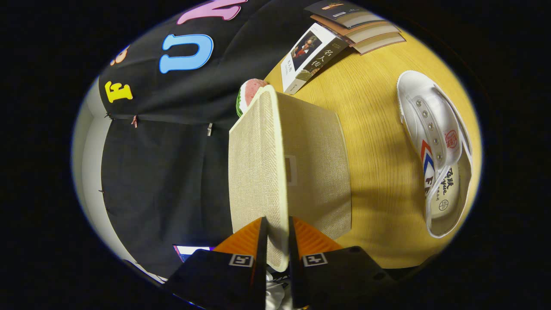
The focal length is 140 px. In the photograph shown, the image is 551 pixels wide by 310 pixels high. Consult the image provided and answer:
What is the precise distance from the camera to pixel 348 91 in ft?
0.782

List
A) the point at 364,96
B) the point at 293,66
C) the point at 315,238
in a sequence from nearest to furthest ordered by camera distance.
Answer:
1. the point at 315,238
2. the point at 364,96
3. the point at 293,66

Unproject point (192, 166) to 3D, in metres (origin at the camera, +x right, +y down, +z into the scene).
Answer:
(-0.666, 0.056, 0.936)

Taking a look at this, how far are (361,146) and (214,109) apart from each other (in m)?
1.013

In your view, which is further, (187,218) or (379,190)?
(187,218)

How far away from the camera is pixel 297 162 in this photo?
0.175 meters

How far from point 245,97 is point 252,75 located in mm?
323

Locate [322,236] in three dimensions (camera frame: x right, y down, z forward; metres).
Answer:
(0.034, 0.070, 0.095)

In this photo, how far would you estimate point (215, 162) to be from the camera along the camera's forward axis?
40.38 inches

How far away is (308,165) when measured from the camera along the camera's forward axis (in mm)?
184

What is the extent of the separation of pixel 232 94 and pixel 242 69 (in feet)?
0.798

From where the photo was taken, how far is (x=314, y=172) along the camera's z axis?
187mm

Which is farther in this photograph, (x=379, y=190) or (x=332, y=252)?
(x=379, y=190)

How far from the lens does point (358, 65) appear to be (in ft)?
0.657

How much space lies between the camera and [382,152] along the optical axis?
0.188 meters

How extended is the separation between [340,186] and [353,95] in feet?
0.681

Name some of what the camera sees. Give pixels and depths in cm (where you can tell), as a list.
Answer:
- table [374,172]: 20.1 cm
- fabric lid [258,172]

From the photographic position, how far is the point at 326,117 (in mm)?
240
